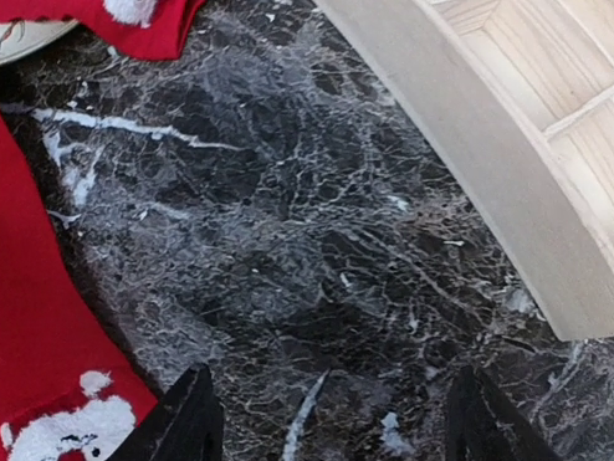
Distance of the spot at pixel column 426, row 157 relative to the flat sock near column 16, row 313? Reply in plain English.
In the real scene, the flat sock near column 16, row 313 and the spot at pixel column 426, row 157 are separated by 18 cm, point to point.
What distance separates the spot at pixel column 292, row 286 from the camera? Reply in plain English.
The range from the camera to the spot at pixel column 292, row 286 is 16 cm.
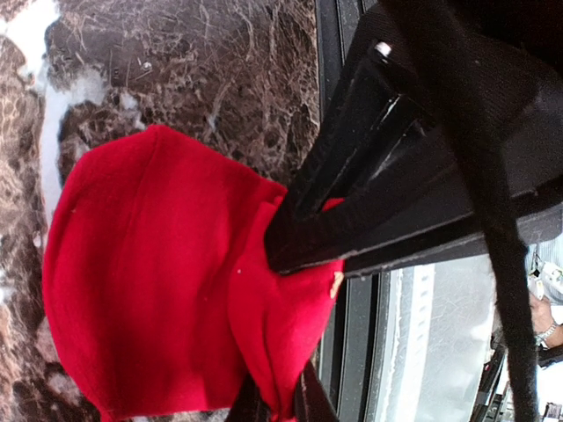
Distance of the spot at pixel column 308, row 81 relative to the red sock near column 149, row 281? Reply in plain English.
In the real scene, the red sock near column 149, row 281 and the spot at pixel column 308, row 81 are separated by 10 cm, point to point.
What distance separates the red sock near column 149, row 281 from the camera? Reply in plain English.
The range from the camera to the red sock near column 149, row 281 is 7 cm.
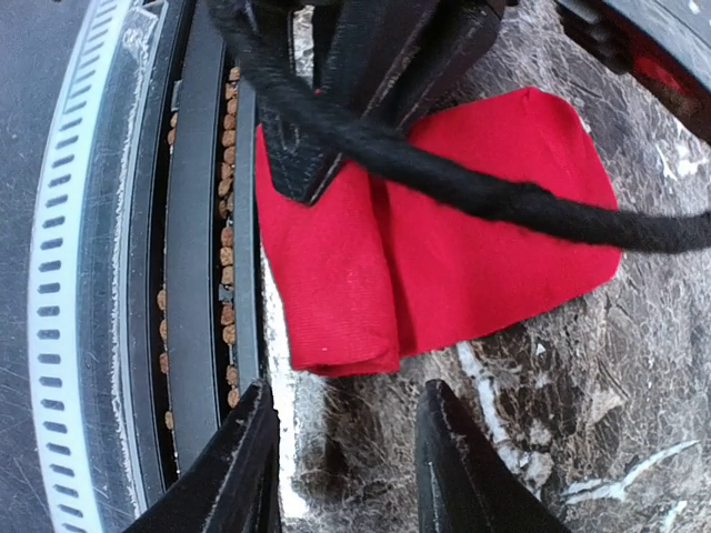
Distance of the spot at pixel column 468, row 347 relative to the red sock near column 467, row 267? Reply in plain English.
In the real scene, the red sock near column 467, row 267 and the spot at pixel column 468, row 347 are separated by 3 cm, point to point.
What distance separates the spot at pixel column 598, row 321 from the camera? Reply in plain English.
The range from the camera to the spot at pixel column 598, row 321 is 12 cm.
